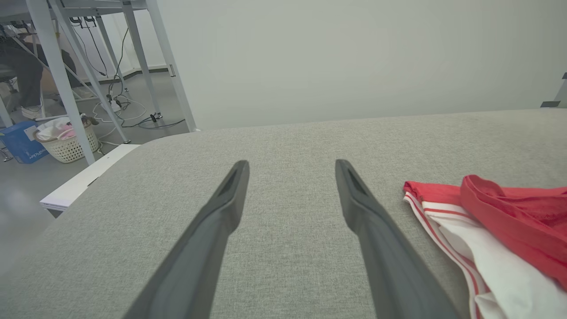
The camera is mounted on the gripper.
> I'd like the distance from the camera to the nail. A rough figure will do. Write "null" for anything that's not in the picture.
null
> At which pixel can you see the laundry basket, and how far away, in inches? Write "null" for anything that's not in the picture.
column 68, row 142, 41 inches
> Is the surface at column 224, row 24 farther from the camera than the surface at column 94, row 114, or is it the other way around?
the surface at column 94, row 114
